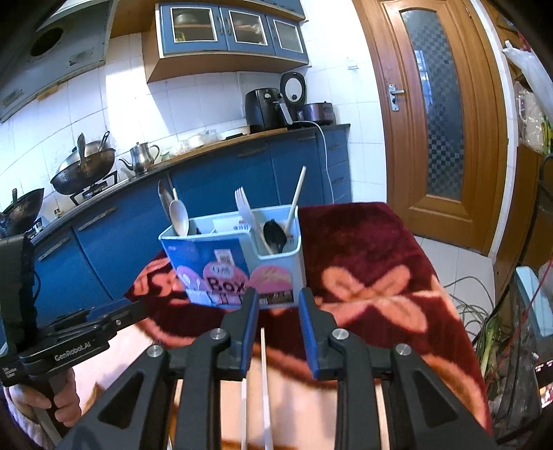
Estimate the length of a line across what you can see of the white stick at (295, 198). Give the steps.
True span ≈ 9.0 cm
Opposite edges: (285, 233), (305, 166)
Apparent span = sqrt((305 - 285)^2 + (233 - 166)^2) = 70 px
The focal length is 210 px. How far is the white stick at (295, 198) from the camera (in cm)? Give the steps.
Distance from the camera = focal length * true span / apparent span = 210 * 9.0 / 70 = 27.0 cm
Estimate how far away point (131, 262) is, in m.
0.595
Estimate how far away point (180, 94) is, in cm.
94.3
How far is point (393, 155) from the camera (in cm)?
116.3
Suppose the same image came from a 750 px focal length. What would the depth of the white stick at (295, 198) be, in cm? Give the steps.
Distance from the camera = focal length * true span / apparent span = 750 * 9.0 / 70 = 96.4 cm
